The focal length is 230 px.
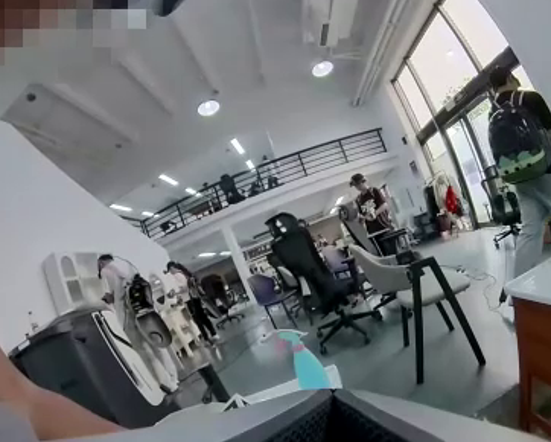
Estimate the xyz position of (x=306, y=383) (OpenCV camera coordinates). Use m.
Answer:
(0.064, 0.422, 0.505)

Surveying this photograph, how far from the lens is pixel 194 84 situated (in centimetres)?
613.1

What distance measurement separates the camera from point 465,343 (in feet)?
3.006

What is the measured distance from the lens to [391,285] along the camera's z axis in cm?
93.2

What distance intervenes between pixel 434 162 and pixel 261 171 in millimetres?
4906

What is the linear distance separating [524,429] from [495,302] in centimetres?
100.2

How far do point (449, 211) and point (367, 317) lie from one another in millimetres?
3677

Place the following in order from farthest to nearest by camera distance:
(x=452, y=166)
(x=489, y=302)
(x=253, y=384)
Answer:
(x=452, y=166), (x=253, y=384), (x=489, y=302)

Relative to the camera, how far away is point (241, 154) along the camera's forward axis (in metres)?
7.599

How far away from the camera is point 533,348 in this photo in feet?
1.297

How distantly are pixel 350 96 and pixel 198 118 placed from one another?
4.589m

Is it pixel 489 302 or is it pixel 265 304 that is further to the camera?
pixel 265 304

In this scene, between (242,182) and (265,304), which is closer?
(265,304)

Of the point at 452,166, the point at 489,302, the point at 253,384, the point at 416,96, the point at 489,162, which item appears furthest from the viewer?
the point at 416,96

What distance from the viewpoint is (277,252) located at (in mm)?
1936

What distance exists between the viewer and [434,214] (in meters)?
4.735

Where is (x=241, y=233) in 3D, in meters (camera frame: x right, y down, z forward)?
(-1.086, 0.391, 7.447)

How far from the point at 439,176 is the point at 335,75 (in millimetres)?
4570

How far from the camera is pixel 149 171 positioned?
7.223m

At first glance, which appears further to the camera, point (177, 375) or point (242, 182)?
point (242, 182)

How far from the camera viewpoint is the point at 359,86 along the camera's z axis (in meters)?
5.992

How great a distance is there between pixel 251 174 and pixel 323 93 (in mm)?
3328

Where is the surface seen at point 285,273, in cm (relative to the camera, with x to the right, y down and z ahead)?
(10.8, 63.8, 278.6)
